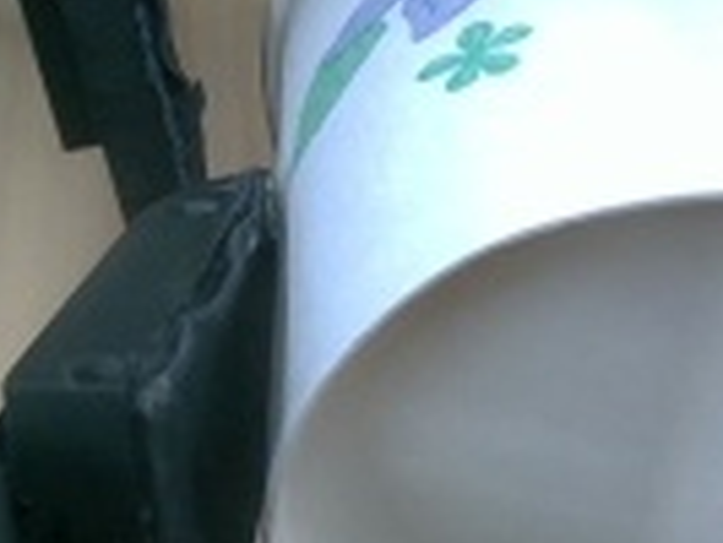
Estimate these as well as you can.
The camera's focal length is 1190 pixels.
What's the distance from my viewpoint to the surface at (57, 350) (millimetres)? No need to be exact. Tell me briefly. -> Somewhere near 75 mm.
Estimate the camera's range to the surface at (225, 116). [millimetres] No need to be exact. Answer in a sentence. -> The depth is 308 mm.
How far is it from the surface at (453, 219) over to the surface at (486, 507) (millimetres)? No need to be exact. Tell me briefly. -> About 20 mm.
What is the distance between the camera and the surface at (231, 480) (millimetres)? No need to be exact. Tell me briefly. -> Roughly 83 mm from the viewpoint.
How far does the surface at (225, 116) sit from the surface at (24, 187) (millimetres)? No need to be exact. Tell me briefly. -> roughly 53 mm
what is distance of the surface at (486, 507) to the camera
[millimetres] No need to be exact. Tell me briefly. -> Roughly 78 mm.
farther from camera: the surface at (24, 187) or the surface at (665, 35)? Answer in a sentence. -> That would be the surface at (24, 187).
